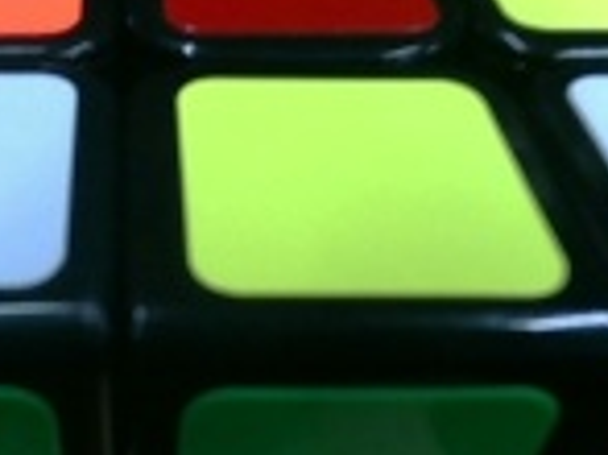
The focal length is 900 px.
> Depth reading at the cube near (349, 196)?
5.4 centimetres
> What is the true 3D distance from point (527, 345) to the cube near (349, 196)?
1.3 centimetres
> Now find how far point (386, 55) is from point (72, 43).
2.2 centimetres
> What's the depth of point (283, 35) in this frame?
6.5 centimetres
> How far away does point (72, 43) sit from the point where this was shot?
6.1 centimetres
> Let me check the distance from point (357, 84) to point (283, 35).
0.7 centimetres
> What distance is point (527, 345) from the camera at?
4.9 centimetres
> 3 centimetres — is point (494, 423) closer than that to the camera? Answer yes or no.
No
